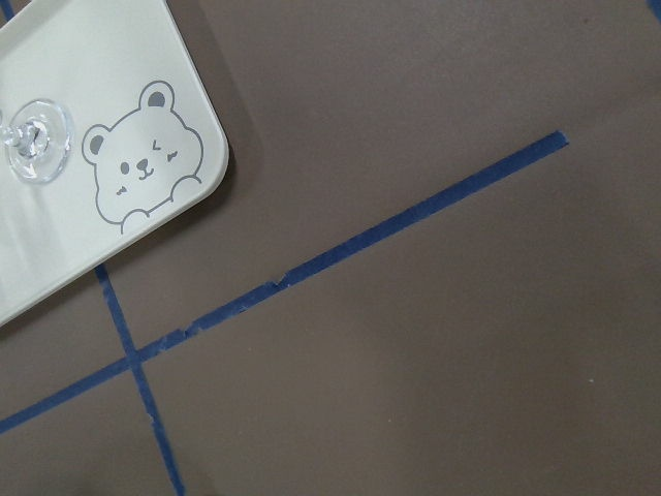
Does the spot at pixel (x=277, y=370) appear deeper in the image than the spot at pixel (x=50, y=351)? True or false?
false
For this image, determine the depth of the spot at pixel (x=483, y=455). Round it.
Approximately 27cm.
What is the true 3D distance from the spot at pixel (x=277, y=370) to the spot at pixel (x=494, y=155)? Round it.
Roughly 19cm in a straight line.
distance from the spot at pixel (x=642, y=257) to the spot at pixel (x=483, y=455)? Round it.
Somewhere around 14cm.
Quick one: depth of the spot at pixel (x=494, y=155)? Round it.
I'd estimate 28cm.
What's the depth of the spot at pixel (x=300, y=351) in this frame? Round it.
About 31cm from the camera.
